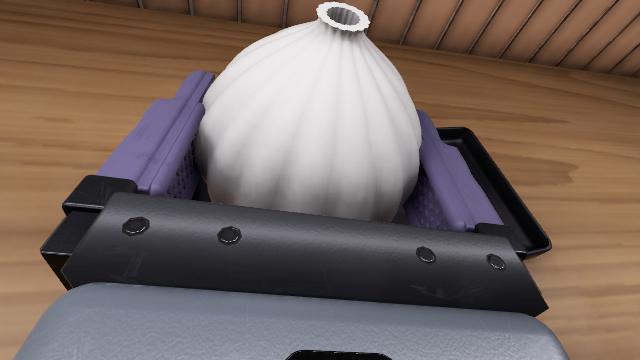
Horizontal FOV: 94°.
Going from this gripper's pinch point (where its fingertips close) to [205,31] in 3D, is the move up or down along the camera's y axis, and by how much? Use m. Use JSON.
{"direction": "up", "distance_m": 0.120}

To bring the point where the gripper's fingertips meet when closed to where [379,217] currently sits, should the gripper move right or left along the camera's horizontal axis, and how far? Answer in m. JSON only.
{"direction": "right", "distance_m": 0.026}

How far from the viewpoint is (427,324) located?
0.180 ft

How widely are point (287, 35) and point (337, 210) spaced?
5.9 centimetres

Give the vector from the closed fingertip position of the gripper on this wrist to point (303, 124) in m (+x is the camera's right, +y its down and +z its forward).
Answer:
(-0.001, 0.015, -0.061)

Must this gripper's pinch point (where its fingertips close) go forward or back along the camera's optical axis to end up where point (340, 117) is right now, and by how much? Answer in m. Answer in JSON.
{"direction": "back", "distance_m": 0.060}

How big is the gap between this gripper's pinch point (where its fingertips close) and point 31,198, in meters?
0.170

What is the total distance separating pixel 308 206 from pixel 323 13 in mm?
58

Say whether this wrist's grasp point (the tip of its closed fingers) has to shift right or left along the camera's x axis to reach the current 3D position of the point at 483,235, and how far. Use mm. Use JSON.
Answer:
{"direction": "right", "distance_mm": 46}

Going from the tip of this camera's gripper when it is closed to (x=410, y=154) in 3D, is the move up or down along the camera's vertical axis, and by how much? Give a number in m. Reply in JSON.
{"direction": "down", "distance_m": 0.022}

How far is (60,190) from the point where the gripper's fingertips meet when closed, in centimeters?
15.9

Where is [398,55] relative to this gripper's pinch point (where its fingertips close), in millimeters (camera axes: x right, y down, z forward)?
(98, -117, 208)

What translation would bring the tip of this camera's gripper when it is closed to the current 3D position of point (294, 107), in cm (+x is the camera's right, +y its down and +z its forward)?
(-0.3, 1.0, -6.2)

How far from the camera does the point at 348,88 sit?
3.52 inches

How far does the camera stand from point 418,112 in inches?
5.69

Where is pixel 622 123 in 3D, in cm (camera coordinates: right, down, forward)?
(37.4, -7.0, 37.1)

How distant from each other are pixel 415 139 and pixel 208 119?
7.4 cm

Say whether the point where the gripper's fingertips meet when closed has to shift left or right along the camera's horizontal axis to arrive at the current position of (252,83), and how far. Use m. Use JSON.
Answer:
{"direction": "left", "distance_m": 0.017}

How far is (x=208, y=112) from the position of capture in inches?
4.09

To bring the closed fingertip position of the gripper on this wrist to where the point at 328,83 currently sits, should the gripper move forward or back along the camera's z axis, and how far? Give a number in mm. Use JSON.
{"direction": "back", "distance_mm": 62}
